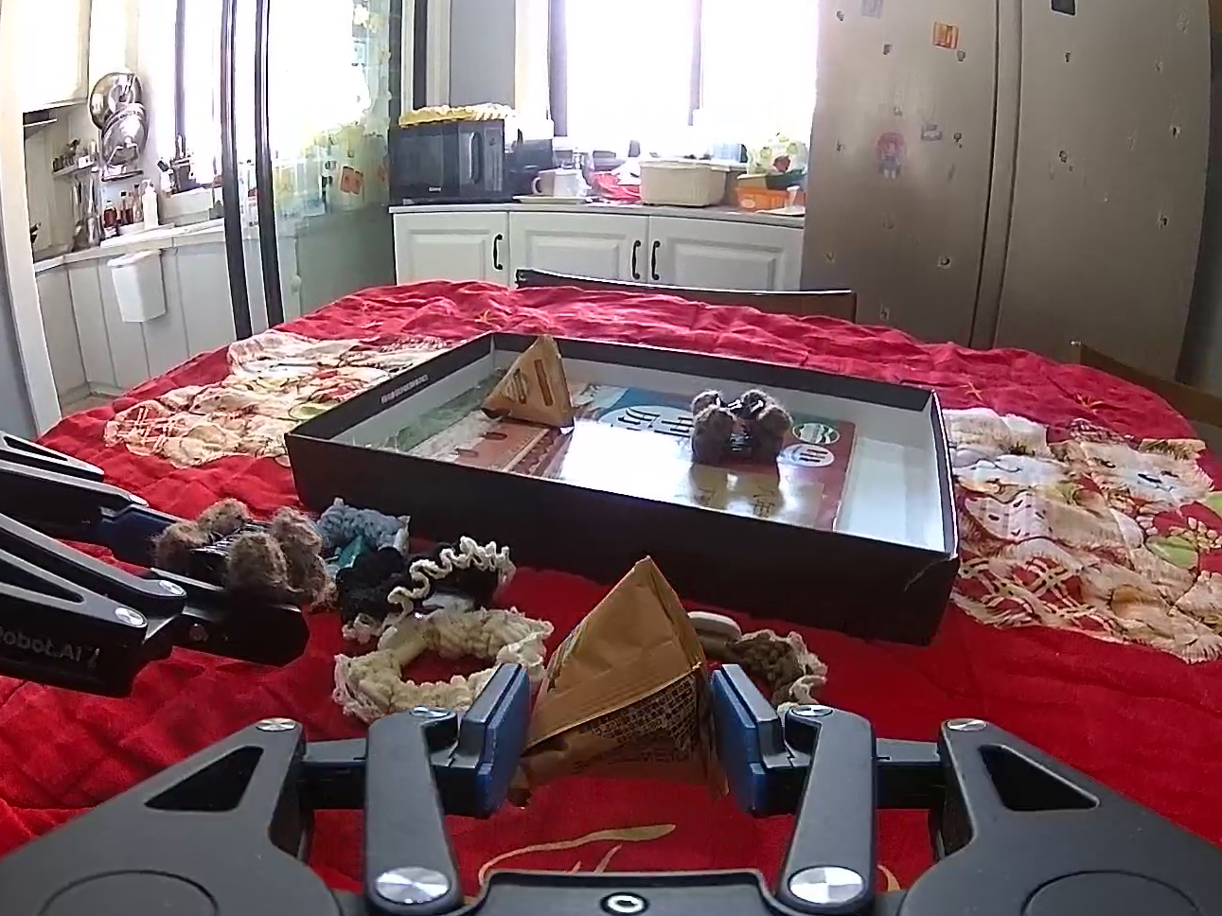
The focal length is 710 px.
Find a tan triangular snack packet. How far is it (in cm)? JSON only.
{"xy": [534, 389], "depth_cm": 42.5}
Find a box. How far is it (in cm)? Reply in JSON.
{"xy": [876, 576], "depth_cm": 24.9}
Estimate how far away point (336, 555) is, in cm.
30.4
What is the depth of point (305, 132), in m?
1.867
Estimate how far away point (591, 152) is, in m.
2.089
